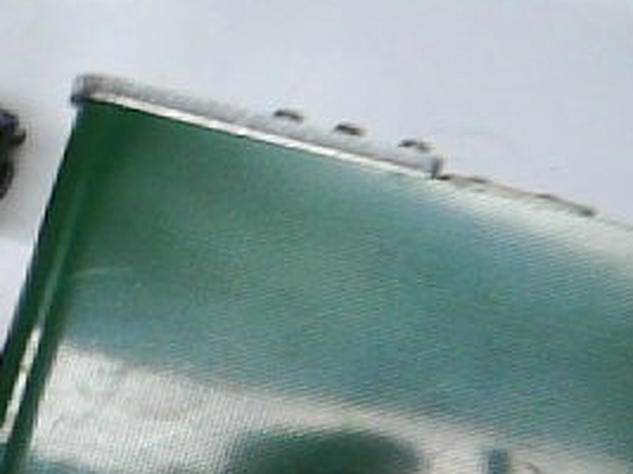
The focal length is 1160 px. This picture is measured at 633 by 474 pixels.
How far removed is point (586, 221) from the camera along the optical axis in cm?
23.5

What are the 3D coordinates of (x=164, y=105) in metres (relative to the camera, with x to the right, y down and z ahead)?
(-0.031, -0.027, 0.241)

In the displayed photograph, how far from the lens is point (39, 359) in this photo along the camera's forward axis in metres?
0.236

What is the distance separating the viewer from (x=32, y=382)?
0.770 ft

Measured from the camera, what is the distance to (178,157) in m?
0.240

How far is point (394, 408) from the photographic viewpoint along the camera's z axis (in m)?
0.230

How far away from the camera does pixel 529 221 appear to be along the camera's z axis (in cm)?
23.6

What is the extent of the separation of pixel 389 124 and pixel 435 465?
0.116 m

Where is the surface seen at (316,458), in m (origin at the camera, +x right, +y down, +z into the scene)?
(0.000, 0.044, 0.229)

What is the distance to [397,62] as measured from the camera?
31.9cm

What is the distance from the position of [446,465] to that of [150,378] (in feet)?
0.202

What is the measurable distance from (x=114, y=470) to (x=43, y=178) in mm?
110

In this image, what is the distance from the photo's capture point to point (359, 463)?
0.750 ft

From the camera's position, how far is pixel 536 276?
0.234 metres

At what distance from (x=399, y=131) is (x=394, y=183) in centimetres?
8.1

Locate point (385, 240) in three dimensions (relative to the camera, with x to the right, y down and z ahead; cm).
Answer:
(1.4, 0.1, 23.6)

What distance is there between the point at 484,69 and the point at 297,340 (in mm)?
119
